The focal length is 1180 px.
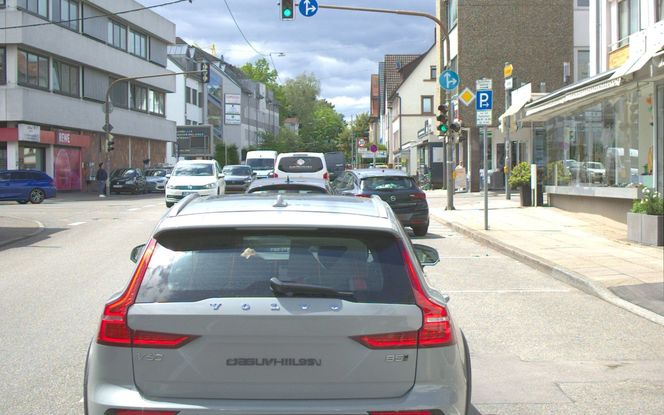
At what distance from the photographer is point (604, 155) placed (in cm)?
3007

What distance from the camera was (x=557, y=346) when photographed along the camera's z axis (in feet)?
36.3

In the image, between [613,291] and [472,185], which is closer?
[613,291]

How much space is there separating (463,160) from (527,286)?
153 ft

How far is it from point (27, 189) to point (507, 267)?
34000 millimetres

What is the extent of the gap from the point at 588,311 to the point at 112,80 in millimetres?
59962

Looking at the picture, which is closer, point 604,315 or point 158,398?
point 158,398

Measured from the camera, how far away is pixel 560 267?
17.4 m

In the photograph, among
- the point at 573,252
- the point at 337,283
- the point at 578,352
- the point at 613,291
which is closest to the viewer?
the point at 337,283

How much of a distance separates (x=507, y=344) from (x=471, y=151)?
4858 cm

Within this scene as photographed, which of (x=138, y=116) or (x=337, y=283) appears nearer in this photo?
(x=337, y=283)

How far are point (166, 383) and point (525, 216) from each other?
2583 centimetres

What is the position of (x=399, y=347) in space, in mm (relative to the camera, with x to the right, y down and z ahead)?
(294, 606, 5008)

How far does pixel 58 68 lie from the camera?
61709mm

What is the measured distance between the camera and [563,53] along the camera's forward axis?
51.9 m

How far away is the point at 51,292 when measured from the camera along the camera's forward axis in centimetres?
1564

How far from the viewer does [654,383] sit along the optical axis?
29.9 feet

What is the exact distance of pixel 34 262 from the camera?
20.3 metres

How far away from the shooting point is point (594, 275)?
16.2 meters

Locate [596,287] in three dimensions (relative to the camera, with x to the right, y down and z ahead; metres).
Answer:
(3.42, 1.07, 15.22)

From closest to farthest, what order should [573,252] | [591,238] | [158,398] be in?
[158,398] → [573,252] → [591,238]

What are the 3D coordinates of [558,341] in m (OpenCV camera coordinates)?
(2.17, 1.31, 11.28)

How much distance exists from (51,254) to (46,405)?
13903 millimetres
